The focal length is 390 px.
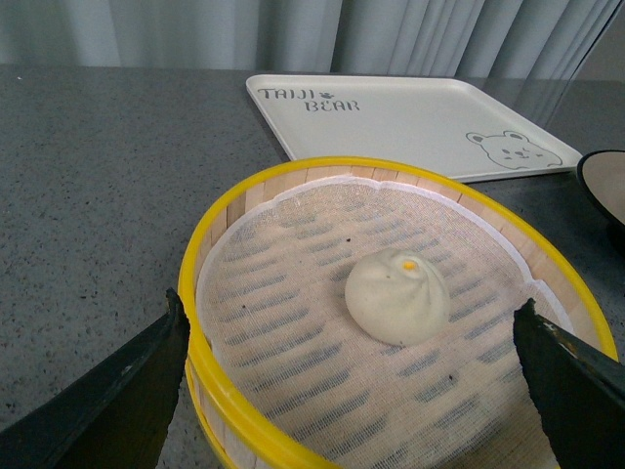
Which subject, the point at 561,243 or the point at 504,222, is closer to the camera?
the point at 504,222

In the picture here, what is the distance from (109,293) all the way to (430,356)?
0.637ft

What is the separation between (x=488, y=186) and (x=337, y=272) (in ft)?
0.85

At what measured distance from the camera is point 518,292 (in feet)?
0.82

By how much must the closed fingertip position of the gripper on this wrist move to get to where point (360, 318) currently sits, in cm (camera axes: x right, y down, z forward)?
(1.7, 2.0, 10.4)

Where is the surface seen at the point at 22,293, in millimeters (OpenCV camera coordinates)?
(-174, 32, 232)

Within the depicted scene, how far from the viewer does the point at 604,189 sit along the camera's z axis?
378 mm

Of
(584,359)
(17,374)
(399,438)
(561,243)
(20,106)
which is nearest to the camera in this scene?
(584,359)

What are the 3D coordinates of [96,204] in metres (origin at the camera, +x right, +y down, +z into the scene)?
(-0.169, -0.028, 0.302)

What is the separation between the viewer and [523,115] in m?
0.62

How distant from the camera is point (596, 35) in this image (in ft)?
2.56

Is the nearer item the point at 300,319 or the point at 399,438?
the point at 399,438

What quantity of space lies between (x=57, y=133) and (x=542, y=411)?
44.1 cm

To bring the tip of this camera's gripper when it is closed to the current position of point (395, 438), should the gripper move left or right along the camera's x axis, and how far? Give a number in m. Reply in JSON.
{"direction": "right", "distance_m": 0.028}

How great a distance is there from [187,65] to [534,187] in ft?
1.61

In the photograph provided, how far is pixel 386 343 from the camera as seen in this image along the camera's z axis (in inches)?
8.31

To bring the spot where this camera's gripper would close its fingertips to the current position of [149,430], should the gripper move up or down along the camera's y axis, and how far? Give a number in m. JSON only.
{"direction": "down", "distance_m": 0.018}

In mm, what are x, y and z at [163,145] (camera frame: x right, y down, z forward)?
(-146, -94, 383)

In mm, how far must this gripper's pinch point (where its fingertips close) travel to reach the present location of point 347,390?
100

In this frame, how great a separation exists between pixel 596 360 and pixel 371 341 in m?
0.14

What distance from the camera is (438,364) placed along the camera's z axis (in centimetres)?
20.5

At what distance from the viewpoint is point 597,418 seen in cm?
7.4

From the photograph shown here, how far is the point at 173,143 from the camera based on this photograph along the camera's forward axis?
0.39 metres

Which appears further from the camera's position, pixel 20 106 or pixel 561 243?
pixel 20 106

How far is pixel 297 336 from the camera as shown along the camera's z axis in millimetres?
206

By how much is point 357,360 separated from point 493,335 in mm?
87

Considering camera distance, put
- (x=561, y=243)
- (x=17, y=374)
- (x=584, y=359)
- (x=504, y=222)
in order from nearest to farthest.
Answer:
(x=584, y=359), (x=17, y=374), (x=504, y=222), (x=561, y=243)
